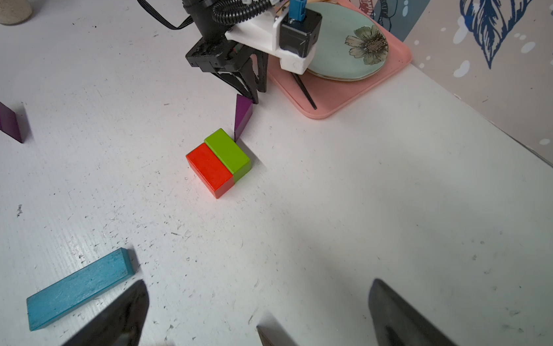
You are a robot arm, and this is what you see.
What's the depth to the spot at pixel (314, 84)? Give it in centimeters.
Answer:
38.0 cm.
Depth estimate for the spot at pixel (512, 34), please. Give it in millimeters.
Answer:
356 mm.
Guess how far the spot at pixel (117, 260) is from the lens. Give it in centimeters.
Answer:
22.5 cm.
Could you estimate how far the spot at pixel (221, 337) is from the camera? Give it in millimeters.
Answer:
226 mm.
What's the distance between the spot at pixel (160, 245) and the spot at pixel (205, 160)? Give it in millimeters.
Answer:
106 mm.
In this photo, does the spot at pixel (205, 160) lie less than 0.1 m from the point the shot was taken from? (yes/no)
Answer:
No.
